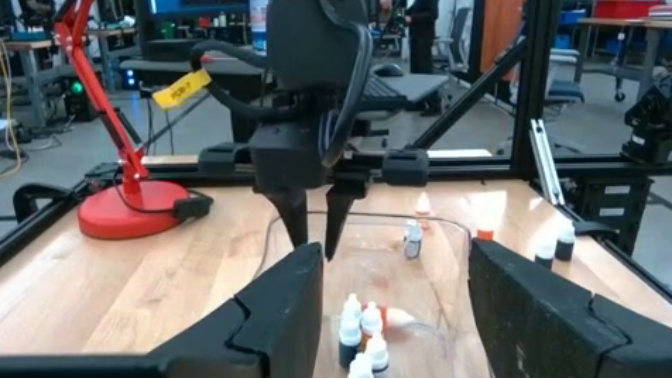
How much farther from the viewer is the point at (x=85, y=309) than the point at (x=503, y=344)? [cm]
37.0 centimeters
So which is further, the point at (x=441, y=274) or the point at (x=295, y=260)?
The point at (x=441, y=274)
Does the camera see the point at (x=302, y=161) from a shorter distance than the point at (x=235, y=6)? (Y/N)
Y
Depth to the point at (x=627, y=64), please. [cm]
404.9 centimeters
